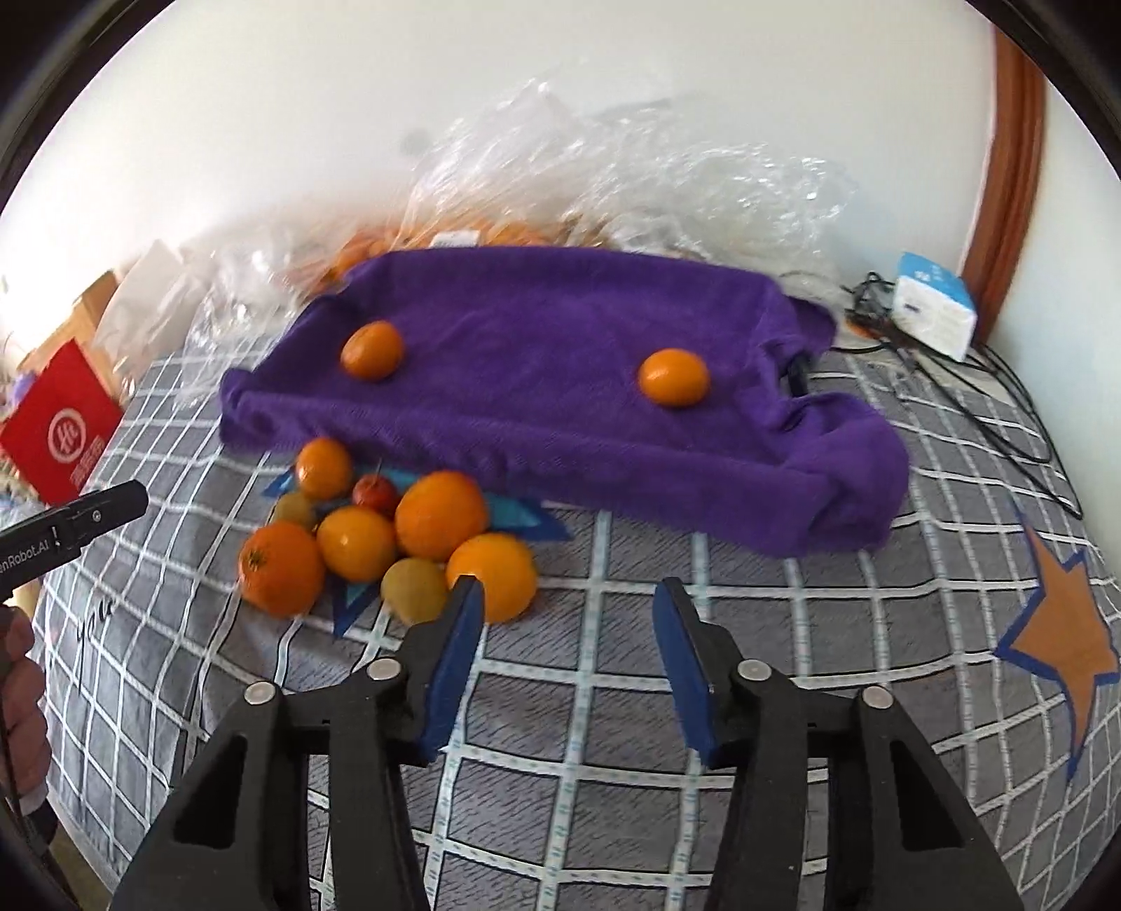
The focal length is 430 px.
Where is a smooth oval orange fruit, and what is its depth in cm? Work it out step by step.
Location: (675, 378)
Edges: (638, 378), (710, 378)
Apparent span = 710 - 638 = 72 px
Real span ≈ 3.8 cm
Depth = focal length · real span / apparent span = 430 · 3.8 / 72 = 22.7 cm
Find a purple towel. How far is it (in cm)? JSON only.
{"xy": [516, 387], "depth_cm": 24.3}
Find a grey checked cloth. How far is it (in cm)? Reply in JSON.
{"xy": [566, 792], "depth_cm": 11.6}
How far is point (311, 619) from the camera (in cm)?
15.8
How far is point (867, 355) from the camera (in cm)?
27.0
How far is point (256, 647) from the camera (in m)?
0.146
